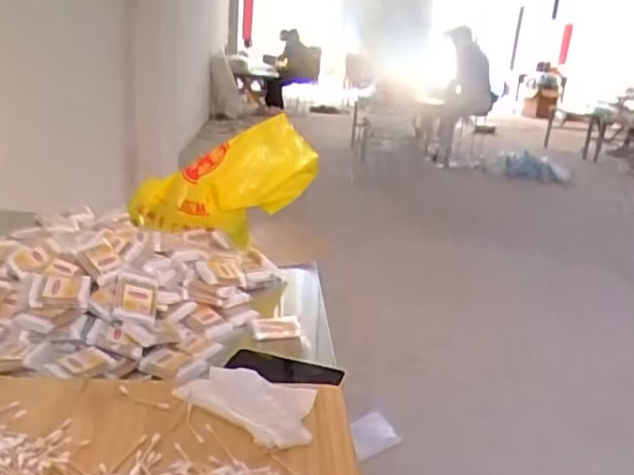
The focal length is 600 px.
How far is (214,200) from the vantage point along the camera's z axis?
1.310 m

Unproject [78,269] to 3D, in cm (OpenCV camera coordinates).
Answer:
(-35.4, 4.8, 89.3)

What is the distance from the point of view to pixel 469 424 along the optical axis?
160.6cm

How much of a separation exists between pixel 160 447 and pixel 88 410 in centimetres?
14.4

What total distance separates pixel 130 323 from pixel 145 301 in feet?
0.129

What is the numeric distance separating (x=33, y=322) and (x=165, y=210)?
21.25 inches

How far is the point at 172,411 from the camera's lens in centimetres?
65.6

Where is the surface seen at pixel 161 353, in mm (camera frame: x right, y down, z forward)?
(-218, 163, 843)

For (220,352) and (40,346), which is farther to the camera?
(220,352)

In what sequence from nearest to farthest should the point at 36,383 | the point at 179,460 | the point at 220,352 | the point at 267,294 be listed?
1. the point at 179,460
2. the point at 36,383
3. the point at 220,352
4. the point at 267,294

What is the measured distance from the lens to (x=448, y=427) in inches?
61.48

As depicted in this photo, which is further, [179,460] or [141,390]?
[141,390]

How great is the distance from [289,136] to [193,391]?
2.445 ft

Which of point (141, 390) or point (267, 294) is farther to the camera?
point (267, 294)

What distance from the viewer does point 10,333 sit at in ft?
2.621

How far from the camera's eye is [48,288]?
851mm

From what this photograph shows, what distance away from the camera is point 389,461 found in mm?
1508

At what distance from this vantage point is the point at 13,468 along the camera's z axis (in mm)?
504

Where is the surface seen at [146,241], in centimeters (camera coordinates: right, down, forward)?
(-28.6, 0.7, 100.9)

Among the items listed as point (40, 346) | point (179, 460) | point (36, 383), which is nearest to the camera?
point (179, 460)

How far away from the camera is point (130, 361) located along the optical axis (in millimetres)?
820

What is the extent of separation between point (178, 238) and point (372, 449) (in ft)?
2.463

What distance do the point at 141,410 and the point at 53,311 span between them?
249 millimetres
